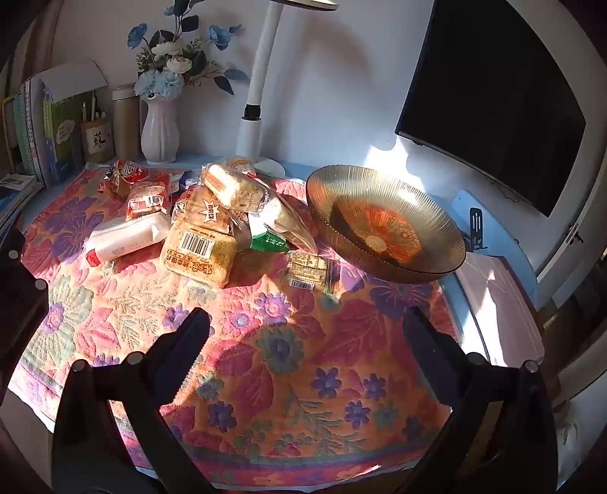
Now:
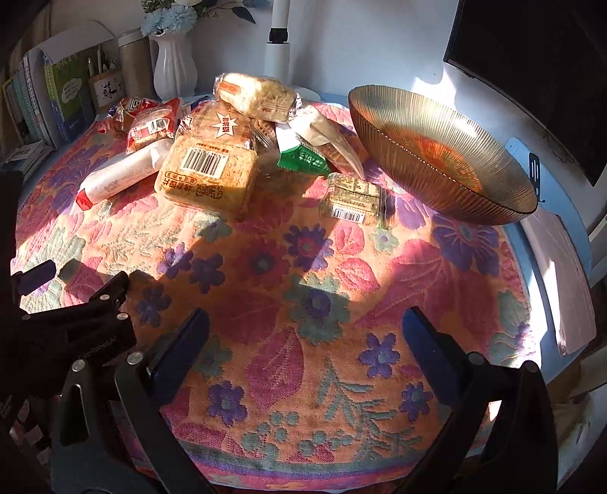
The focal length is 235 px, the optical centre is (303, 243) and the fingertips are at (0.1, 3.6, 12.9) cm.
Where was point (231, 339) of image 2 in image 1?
[222, 373]
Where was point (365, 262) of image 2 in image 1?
[315, 318]
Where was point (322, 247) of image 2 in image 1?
[283, 309]
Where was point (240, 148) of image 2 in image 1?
[223, 234]
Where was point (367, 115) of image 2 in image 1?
[322, 193]
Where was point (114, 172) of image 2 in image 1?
[120, 238]
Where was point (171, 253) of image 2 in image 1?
[172, 311]
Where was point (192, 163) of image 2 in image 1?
[188, 244]
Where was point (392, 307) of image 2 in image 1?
[335, 349]
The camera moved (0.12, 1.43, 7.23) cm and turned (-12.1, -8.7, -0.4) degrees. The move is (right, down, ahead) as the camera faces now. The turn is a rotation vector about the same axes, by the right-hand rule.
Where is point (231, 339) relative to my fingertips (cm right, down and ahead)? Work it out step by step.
Match in image 1: (222, 373)
Lens distortion: too large to triangulate
Estimated depth ≈ 13.1 cm
Right of the camera ≈ -4.4 cm
Down from the camera ≈ 5.9 cm
From the fingertips = (right, down, depth) − fingertips = (-4.4, 5.9, 13.1) − (0.1, 3.6, 12.9) = (-4.5, 2.3, 0.2) cm
Is that point where the fingertips would close? no
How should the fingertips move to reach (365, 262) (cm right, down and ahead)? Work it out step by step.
Match in image 1: (315, 318)
Lens distortion: too large to triangulate
Estimated depth ≈ 17.5 cm
Right of the camera ≈ 4.8 cm
Down from the camera ≈ 1.4 cm
From the fingertips = (right, down, depth) − fingertips = (4.8, 1.4, 17.5) − (0.1, 3.6, 12.9) = (4.7, -2.2, 4.6) cm
Is that point where the fingertips would close? no
